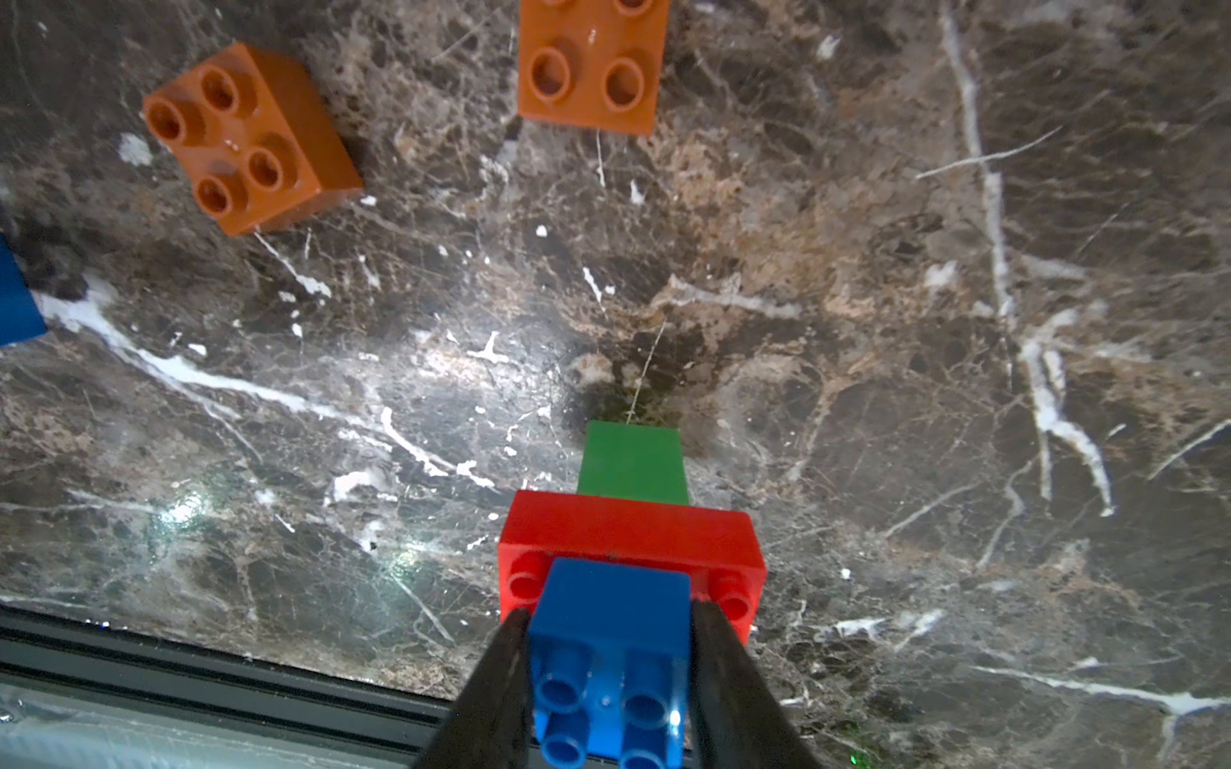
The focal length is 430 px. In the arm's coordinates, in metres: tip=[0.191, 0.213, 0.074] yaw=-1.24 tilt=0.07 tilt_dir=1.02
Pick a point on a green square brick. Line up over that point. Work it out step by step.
Green square brick: at (635, 455)
Going straight down, the gripper lands at: (617, 627)
Error right in the picture ≈ 0.003 m
Error up in the picture ≈ 0.009 m
Picture right, in the arm's axes = (cos(yaw), sin(yaw)) = (cos(-1.24), sin(-1.24)) = (0.325, -0.946)
Picture up, in the arm's axes = (-sin(yaw), cos(yaw)) = (0.946, 0.325)
Move = error right × picture right + error up × picture up = 0.003 × (0.325, -0.946) + 0.009 × (0.946, 0.325) = (0.009, 0.000) m
Goal = tip + move = (0.191, 0.213) + (0.009, 0.000) = (0.200, 0.213) m
Distance to move = √(0.009² + 0.000²) = 0.009 m
Lined up to begin with (within 0.02 m)? 0.009 < 0.02, so yes
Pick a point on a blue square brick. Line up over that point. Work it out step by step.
Blue square brick: at (609, 626)
Going straight down, the gripper lands at: (617, 627)
Error right in the picture ≈ -0.001 m
Error up in the picture ≈ 0.010 m
Picture right, in the arm's axes = (cos(yaw), sin(yaw)) = (cos(-1.24), sin(-1.24)) = (0.325, -0.946)
Picture up, in the arm's axes = (-sin(yaw), cos(yaw)) = (0.946, 0.325)
Move = error right × picture right + error up × picture up = -0.001 × (0.325, -0.946) + 0.010 × (0.946, 0.325) = (0.009, 0.004) m
Goal = tip + move = (0.191, 0.213) + (0.009, 0.004) = (0.200, 0.217) m
Distance to move = √(0.009² + 0.004²) = 0.010 m
Lined up to begin with (within 0.02 m)? 0.010 < 0.02, so yes
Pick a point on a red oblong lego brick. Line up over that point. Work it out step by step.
Red oblong lego brick: at (703, 543)
Going straight down, the gripper lands at: (617, 627)
Error right in the picture ≈ 0.021 m
Error up in the picture ≈ 0.008 m
Picture right, in the arm's axes = (cos(yaw), sin(yaw)) = (cos(-1.24), sin(-1.24)) = (0.325, -0.946)
Picture up, in the arm's axes = (-sin(yaw), cos(yaw)) = (0.946, 0.325)
Move = error right × picture right + error up × picture up = 0.021 × (0.325, -0.946) + 0.008 × (0.946, 0.325) = (0.014, -0.017) m
Goal = tip + move = (0.191, 0.213) + (0.014, -0.017) = (0.205, 0.196) m
Distance to move = √(0.014² + (-0.017)²) = 0.022 m
Lined up to begin with (within 0.02 m)? 0.022 ≥ 0.02, so no
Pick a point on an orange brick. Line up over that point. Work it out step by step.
Orange brick: at (237, 116)
Going straight down, the gripper lands at: (617, 627)
Error right in the picture ≈ -0.091 m
Error up in the picture ≈ 0.097 m
Picture right, in the arm's axes = (cos(yaw), sin(yaw)) = (cos(-1.24), sin(-1.24)) = (0.325, -0.946)
Picture up, in the arm's axes = (-sin(yaw), cos(yaw)) = (0.946, 0.325)
Move = error right × picture right + error up × picture up = -0.091 × (0.325, -0.946) + 0.097 × (0.946, 0.325) = (0.062, 0.118) m
Goal = tip + move = (0.191, 0.213) + (0.062, 0.118) = (0.253, 0.331) m
Distance to move = √(0.062² + 0.118²) = 0.133 m
Lined up to begin with (within 0.02 m)? 0.133 ≥ 0.02, so no
